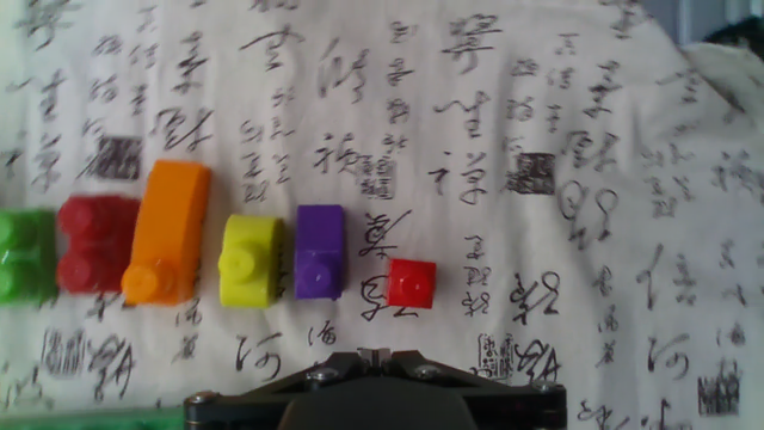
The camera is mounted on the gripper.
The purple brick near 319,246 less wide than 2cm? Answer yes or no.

no

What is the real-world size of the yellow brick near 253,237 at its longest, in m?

0.059

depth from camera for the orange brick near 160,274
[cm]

33.0

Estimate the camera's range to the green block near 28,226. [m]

0.353

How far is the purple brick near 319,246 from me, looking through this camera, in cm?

35.4

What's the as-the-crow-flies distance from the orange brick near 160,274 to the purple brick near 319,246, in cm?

9.8

